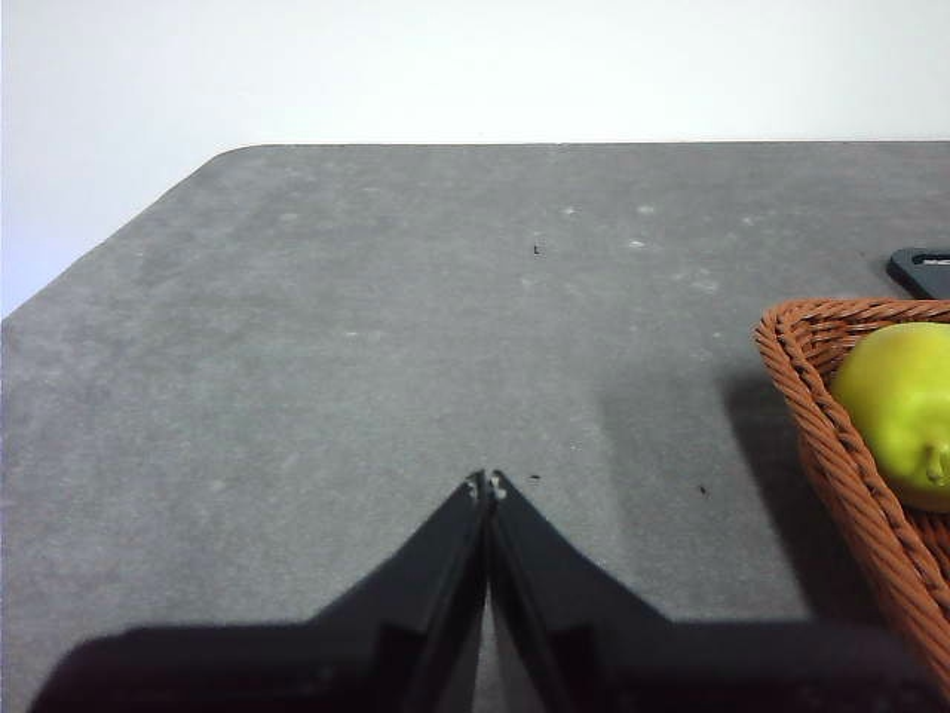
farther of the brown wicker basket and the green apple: the green apple
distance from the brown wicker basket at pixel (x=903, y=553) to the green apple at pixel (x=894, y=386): 7.2 centimetres
